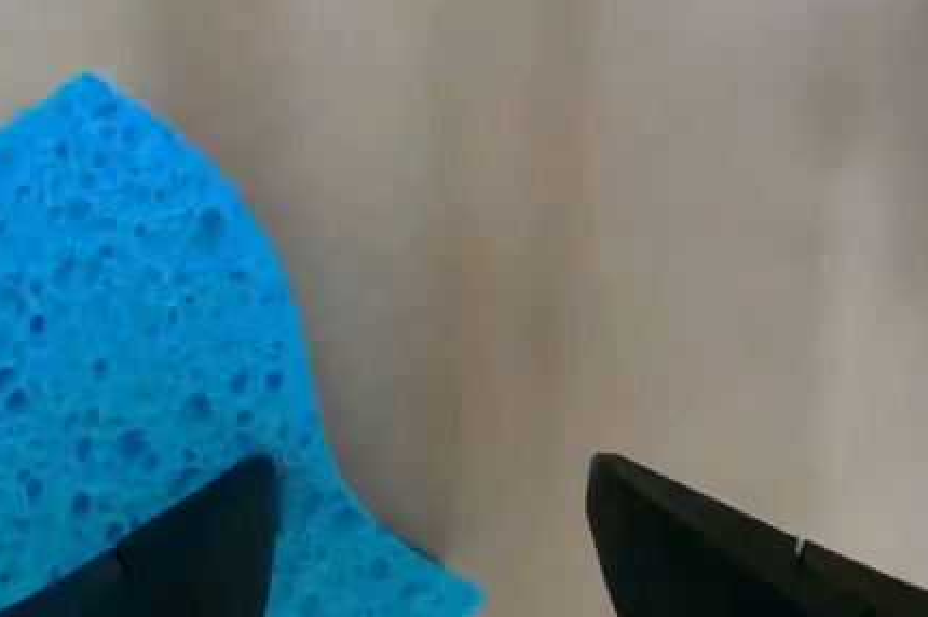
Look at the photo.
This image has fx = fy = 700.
The lateral offset of the bright blue sponge at [37, 372] from the gripper fingertips is 2.3 inches to the left.
In this image, the depth of the bright blue sponge at [37, 372] is roughly 4.0 inches.
